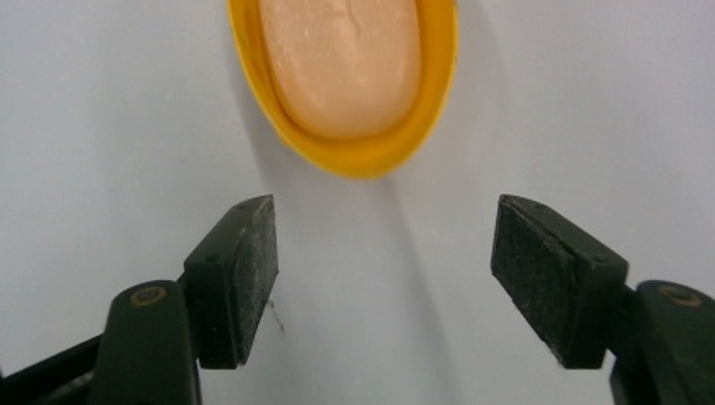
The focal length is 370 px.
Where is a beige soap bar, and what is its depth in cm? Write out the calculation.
Location: (341, 43)
Endpoints: (272, 69), (420, 69)
Size in the image = 420 − 272 = 148 px
Real size ≈ 5.7 cm
Distance = focal length × real size / size in the image = 370 × 5.7 / 148 = 14.2 cm
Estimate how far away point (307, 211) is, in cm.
16.9
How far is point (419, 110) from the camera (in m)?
0.142
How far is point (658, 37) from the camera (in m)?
0.178
